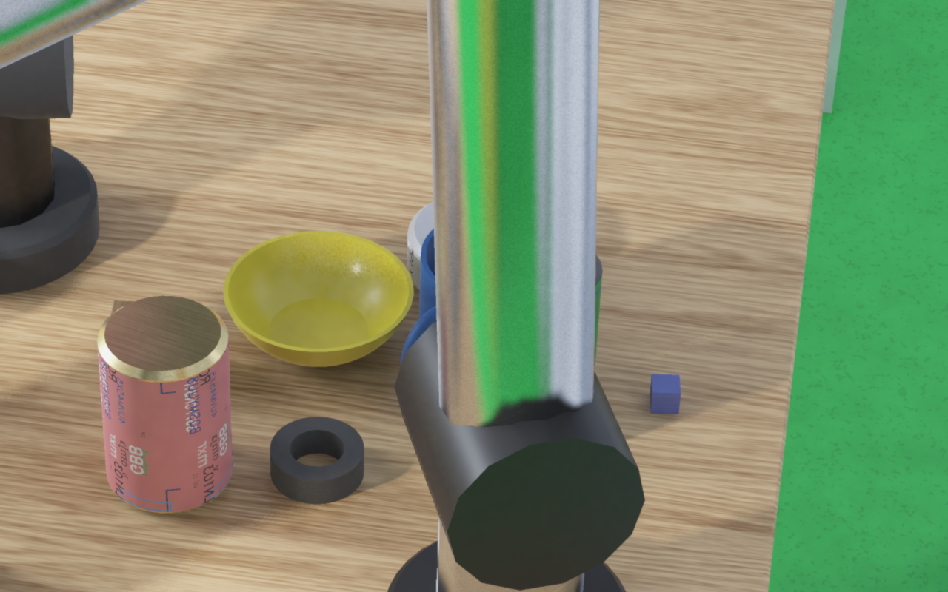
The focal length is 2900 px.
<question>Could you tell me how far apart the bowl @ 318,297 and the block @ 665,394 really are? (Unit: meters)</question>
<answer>roughly 0.24 metres</answer>
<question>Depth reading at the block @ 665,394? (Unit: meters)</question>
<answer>roughly 1.76 metres</answer>
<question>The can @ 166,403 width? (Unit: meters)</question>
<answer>roughly 0.07 metres</answer>
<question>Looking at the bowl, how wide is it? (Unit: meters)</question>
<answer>roughly 0.12 metres</answer>
